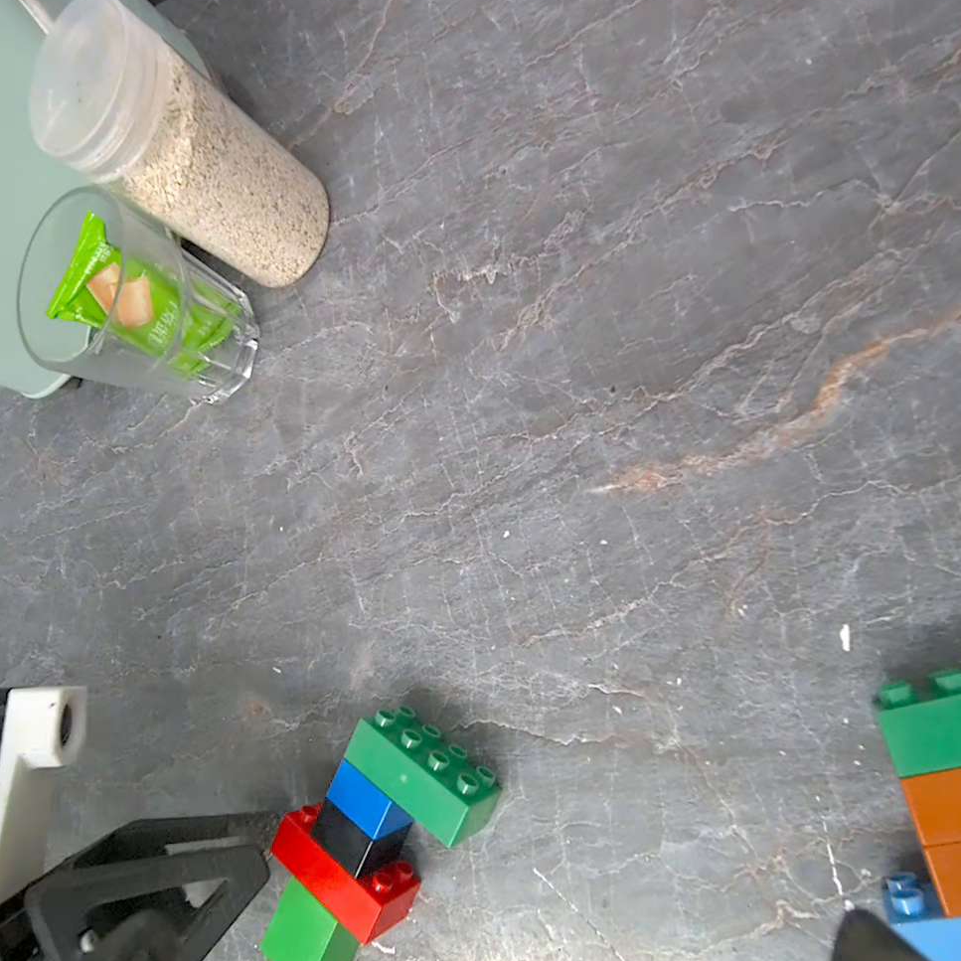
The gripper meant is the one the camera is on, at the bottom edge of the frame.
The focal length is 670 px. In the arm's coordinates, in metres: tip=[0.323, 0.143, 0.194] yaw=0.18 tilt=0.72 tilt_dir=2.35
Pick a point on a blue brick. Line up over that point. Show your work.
Blue brick: pixel (355, 795)
Spot straight below the gripper: (720, 757)
Gap right in the image ≈ -0.150 m
Gap up in the image ≈ -0.022 m
Image right, in the arm's axes = (cos(yaw), sin(yaw)) = (cos(0.18), sin(0.18)) = (0.984, 0.179)
Image up, in the arm's axes = (-sin(yaw), cos(yaw)) = (-0.179, 0.984)
Move = gap right × image right + gap up × image up = -0.150 × (0.984, 0.179) + (-0.022) × (-0.179, 0.984) = (-0.144, -0.048) m
New position = tip + move = (0.323, 0.143) + (-0.144, -0.048) = (0.179, 0.095) m
Distance to move = √((-0.144)² + (-0.048)²) = 0.152 m
Lined up to begin with (within 0.02 m)? 0.152 ≥ 0.02, so no
